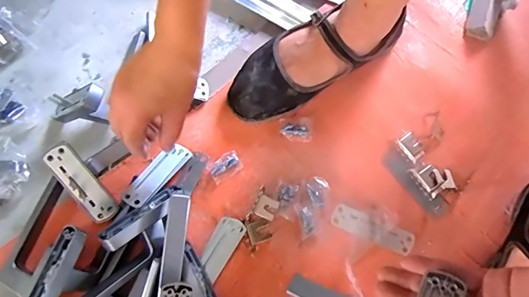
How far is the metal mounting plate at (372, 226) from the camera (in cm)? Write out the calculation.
Endpoints: (333, 211), (413, 245)
True size ~ 10.1 cm
Apparent size = sqrt((413 - 333)**2 + (245 - 211)**2) = 87 px
Focal length ~ 400 px
Depth = focal length * true size / apparent size = 400 * 10.1 / 87 = 46.4 cm
